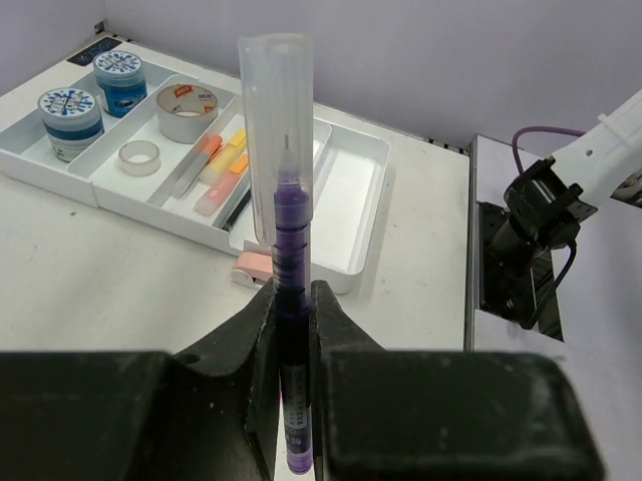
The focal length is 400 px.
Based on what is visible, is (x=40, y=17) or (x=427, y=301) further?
(x=40, y=17)

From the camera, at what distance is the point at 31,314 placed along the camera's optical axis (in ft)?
1.24

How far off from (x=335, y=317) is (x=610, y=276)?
0.64 metres

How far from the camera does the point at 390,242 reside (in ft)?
1.74

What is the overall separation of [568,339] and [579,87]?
16.52 inches

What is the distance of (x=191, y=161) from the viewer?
0.52 meters

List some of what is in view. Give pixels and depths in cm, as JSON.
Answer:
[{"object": "white tray", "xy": [346, 200], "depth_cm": 55.9}, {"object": "slim plastic pen", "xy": [286, 235], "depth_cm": 9.4}]

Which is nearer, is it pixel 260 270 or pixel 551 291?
pixel 260 270

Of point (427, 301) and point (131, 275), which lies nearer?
point (131, 275)

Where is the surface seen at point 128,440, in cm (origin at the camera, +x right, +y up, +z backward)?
(-1.4, -1.5, -3.1)

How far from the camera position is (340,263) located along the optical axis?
488 millimetres

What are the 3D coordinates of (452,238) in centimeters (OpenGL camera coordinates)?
(19.8, 0.8, -55.9)

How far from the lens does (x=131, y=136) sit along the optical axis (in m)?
0.55

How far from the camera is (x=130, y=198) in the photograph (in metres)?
0.44

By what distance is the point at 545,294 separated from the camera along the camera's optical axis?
50.5cm

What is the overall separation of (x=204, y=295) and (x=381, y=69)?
51.0 cm

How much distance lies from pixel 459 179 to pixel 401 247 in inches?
8.09

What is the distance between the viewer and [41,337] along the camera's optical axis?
0.37 meters
